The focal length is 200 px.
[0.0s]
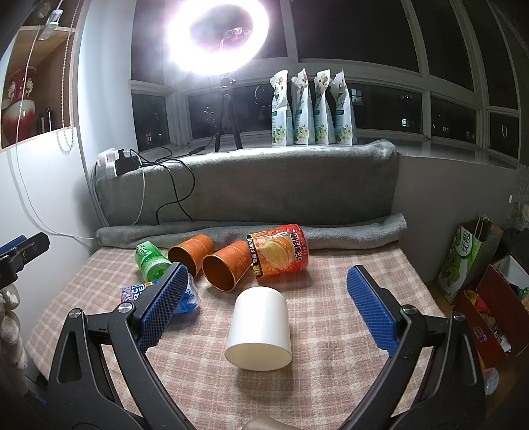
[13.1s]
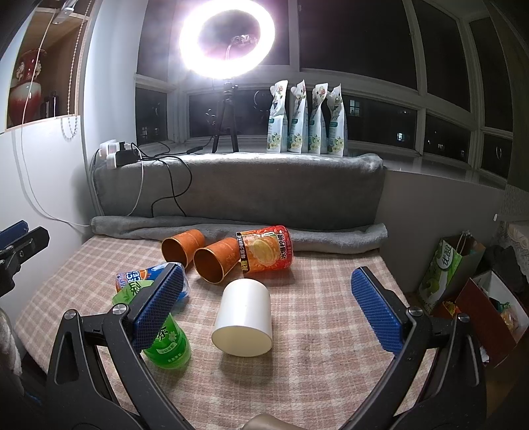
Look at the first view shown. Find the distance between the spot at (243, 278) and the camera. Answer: 35.8 cm, roughly.
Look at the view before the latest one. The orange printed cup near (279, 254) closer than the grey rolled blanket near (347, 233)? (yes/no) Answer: Yes
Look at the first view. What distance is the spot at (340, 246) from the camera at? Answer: 38.9 cm.
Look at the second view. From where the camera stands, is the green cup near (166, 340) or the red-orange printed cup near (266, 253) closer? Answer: The closer one is the green cup.
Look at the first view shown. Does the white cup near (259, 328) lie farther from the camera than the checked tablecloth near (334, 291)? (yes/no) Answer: No
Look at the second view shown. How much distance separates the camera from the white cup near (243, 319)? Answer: Somewhere near 20.2 cm.
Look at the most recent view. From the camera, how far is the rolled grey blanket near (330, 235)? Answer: I'd say 42.7 cm.
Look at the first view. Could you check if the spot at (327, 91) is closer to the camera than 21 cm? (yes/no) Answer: No
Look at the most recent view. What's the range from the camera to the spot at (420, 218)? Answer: 45.1 cm or so.
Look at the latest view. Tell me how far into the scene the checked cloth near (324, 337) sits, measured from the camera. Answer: That's 24.0 cm.
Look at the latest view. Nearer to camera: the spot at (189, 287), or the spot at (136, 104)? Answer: Going with the spot at (189, 287).
